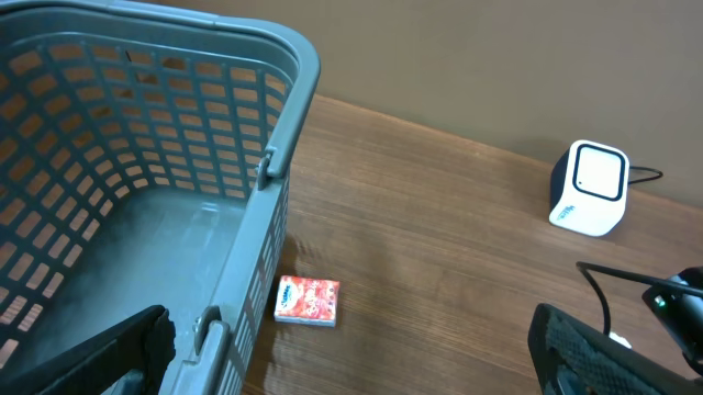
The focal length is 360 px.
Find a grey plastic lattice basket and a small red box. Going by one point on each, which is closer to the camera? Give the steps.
Grey plastic lattice basket: at (157, 93), depth: about 37.8 cm
Small red box: at (305, 301), depth: about 42.7 cm
Depths: 37.8 < 42.7
Answer: grey plastic lattice basket
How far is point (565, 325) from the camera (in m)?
0.080
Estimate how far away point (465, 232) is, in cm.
54.0
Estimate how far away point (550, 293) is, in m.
0.491
